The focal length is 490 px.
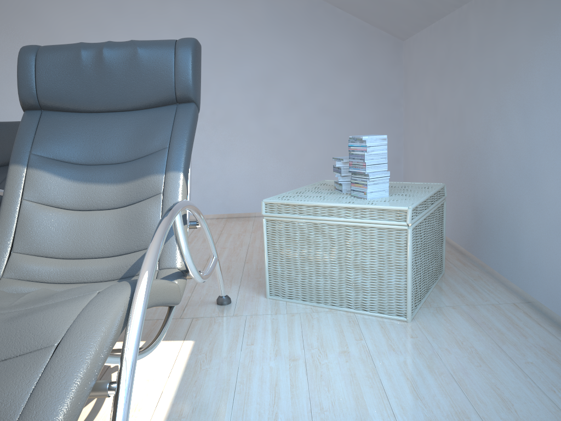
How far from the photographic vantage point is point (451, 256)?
3034mm

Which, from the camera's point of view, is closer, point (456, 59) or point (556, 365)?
point (556, 365)

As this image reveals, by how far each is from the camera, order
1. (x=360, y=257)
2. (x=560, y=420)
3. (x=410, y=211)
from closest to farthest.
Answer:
1. (x=560, y=420)
2. (x=410, y=211)
3. (x=360, y=257)

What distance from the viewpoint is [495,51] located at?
2.49m

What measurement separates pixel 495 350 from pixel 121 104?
176cm

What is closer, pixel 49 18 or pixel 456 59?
pixel 456 59

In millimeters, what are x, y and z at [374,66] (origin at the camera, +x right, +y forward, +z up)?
(830, 4293, 1276)

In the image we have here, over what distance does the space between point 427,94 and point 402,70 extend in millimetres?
739

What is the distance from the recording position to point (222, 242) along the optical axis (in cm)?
366

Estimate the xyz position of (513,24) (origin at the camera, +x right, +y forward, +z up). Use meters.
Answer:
(1.10, 2.30, 0.88)

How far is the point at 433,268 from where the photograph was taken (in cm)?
249

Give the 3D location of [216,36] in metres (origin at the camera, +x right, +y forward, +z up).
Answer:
(-0.56, 4.24, 1.52)

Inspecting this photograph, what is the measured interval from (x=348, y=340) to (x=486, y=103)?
1531 millimetres

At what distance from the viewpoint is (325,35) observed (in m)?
4.24

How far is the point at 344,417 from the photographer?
1478 mm

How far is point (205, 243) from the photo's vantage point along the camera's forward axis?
143 inches

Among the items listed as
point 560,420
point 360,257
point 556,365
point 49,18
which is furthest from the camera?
point 49,18

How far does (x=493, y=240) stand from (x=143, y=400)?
195 centimetres

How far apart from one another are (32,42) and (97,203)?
10.5 ft

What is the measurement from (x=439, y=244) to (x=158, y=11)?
3121 millimetres

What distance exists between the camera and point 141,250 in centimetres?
170

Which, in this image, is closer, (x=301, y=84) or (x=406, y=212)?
(x=406, y=212)

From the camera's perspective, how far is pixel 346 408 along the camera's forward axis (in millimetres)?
1524
